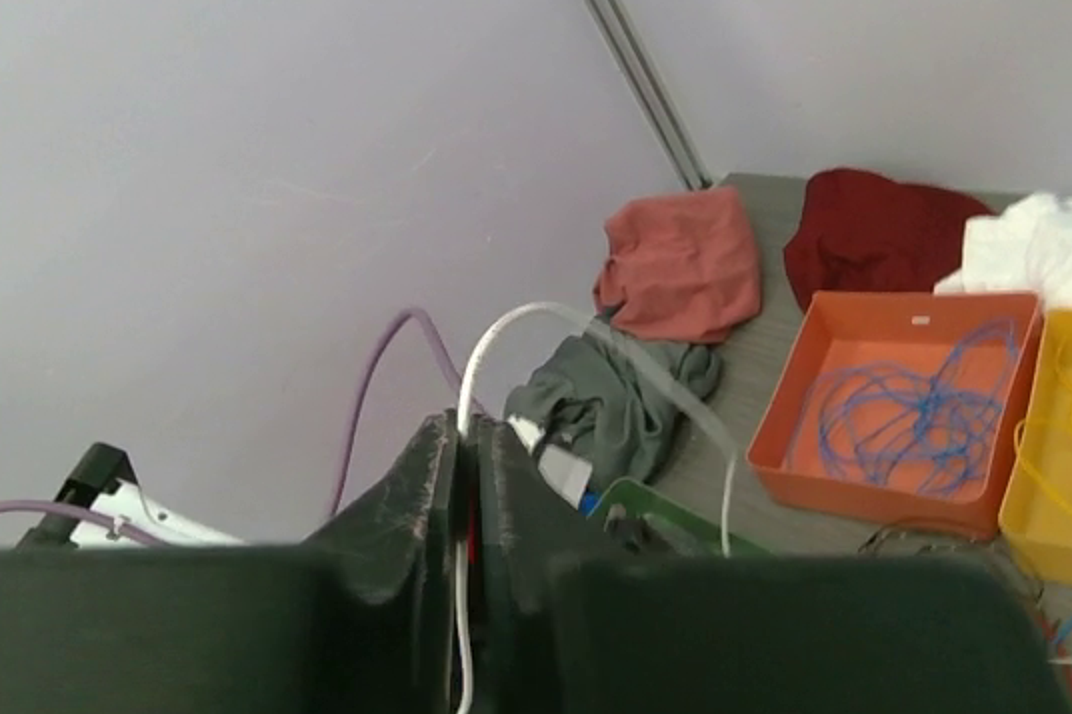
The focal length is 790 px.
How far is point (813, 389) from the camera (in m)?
0.741
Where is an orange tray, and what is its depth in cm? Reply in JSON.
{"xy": [849, 329], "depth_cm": 74.9}
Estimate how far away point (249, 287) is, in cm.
83.7
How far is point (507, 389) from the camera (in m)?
1.040
